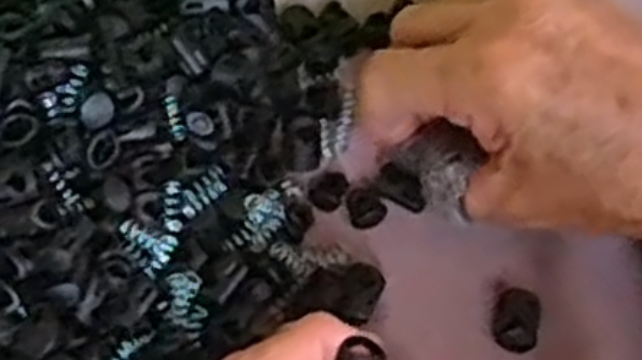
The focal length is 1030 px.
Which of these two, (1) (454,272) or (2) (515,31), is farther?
(1) (454,272)

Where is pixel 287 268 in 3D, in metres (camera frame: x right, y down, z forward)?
(-0.012, 0.030, 0.351)

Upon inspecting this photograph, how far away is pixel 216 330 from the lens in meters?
0.34

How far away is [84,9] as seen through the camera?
357 mm

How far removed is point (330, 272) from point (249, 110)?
0.209 ft

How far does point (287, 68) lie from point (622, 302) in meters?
0.14

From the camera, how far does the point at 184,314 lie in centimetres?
33.6

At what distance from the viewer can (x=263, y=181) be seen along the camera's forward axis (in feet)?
1.18

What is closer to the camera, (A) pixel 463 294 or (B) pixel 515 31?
(B) pixel 515 31

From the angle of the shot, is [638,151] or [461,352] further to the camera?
[461,352]

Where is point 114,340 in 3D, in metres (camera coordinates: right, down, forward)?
(-0.066, 0.052, 0.328)

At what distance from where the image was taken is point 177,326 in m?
0.33

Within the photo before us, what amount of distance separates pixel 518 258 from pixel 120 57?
6.03 inches

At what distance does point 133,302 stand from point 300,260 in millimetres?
59

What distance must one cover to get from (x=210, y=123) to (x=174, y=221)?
0.04 metres

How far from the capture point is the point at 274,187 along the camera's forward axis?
358 millimetres

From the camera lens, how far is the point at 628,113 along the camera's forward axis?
303 mm

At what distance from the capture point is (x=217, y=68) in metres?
0.36

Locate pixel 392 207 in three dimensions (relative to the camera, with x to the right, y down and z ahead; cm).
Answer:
(2.5, 1.0, 36.8)

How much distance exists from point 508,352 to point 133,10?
0.585 ft

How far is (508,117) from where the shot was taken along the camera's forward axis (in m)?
0.31
